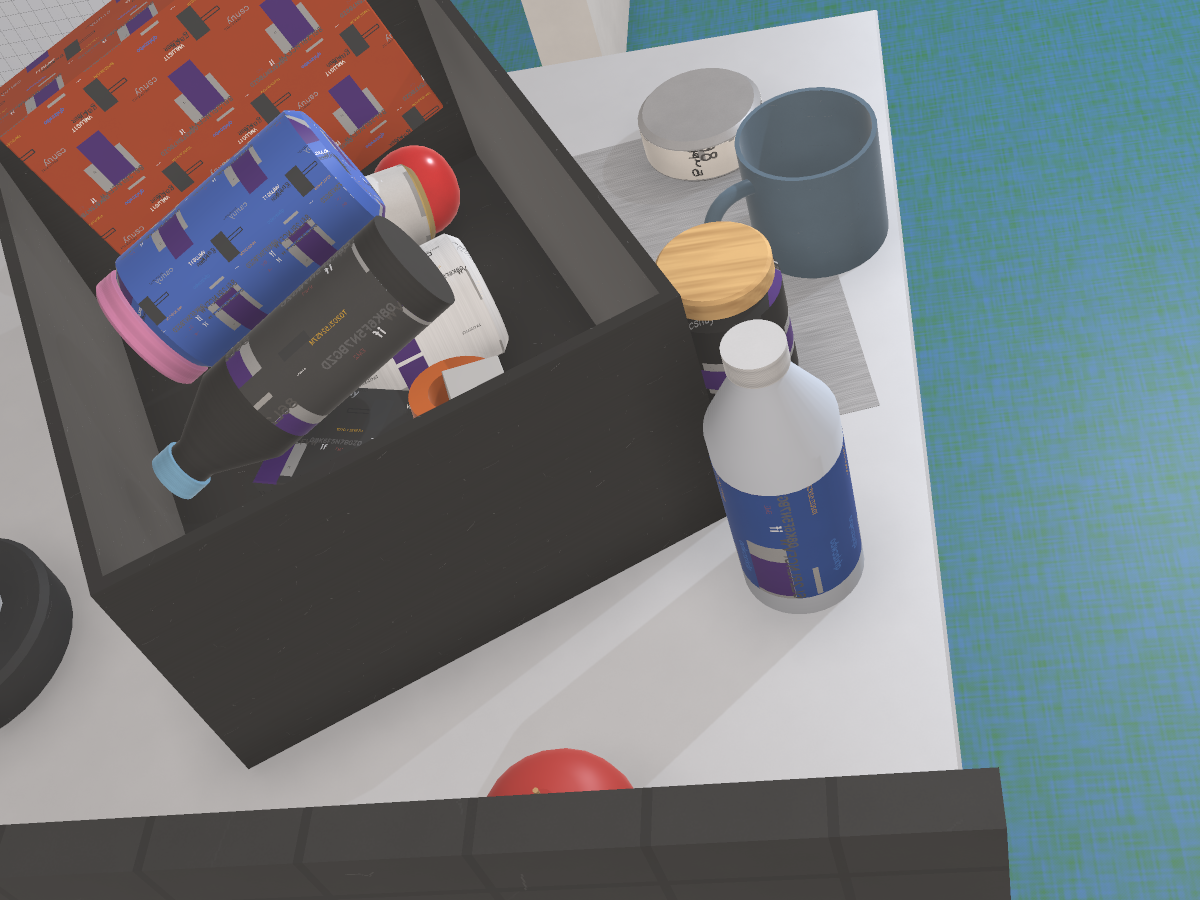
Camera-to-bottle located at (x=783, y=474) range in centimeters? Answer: 66.5 centimetres
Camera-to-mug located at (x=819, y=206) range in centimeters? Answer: 85.8 centimetres
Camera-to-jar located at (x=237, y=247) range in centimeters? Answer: 77.3 centimetres
